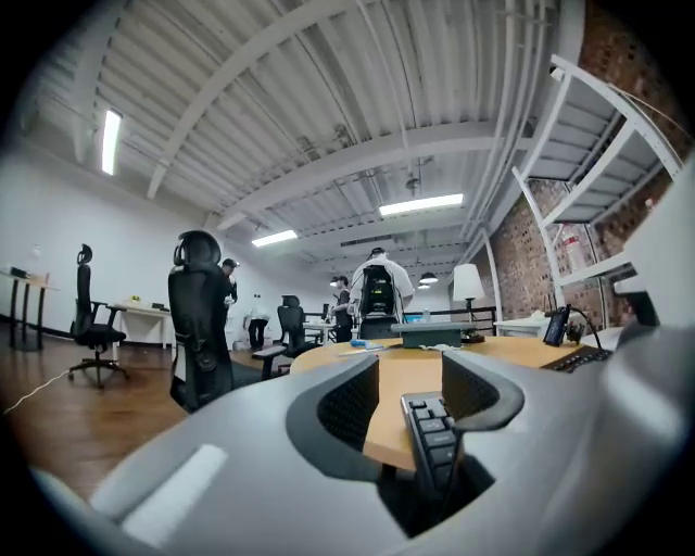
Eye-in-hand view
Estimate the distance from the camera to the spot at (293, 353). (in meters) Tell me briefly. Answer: I'd say 2.02 metres.
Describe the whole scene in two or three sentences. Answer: A gripper holds a dark object with buttons, resembling a remote or small keypad, near a light wooden table. Behind it is a large room with a white corrugated ceiling, bright strip lights, a wooden floor and black office chairs. Several people stand in the background, and a brick wall with white metal shelving is on the right.
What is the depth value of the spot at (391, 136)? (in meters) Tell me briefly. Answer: Close to 1.60 metres.
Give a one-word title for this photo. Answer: Workspace
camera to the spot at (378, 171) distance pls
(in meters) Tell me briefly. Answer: It's 2.22 metres away.
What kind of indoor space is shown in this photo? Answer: An open office or workshop space
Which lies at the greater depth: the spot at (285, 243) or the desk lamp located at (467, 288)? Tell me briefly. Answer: The spot at (285, 243), by depth.
